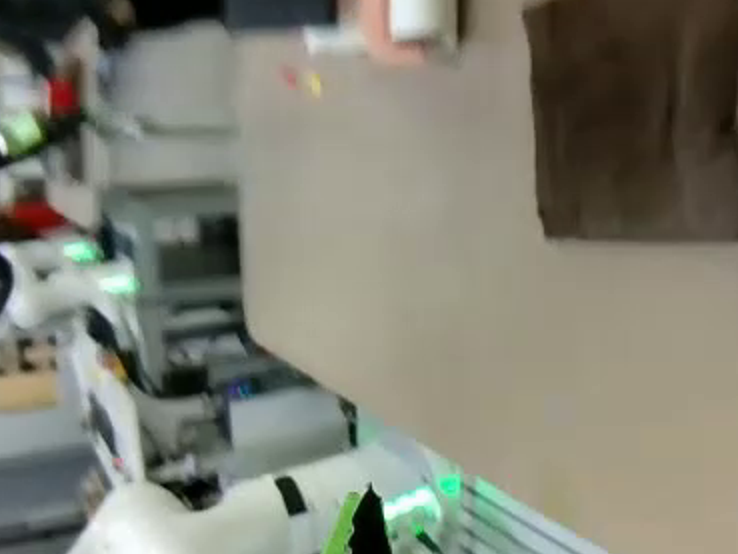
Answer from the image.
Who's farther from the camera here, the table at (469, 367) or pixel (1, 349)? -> pixel (1, 349)
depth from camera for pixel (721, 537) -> 37.4cm
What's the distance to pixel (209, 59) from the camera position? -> 358.4cm
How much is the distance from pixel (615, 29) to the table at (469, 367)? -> 28.6cm
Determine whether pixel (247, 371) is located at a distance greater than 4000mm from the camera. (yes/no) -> no
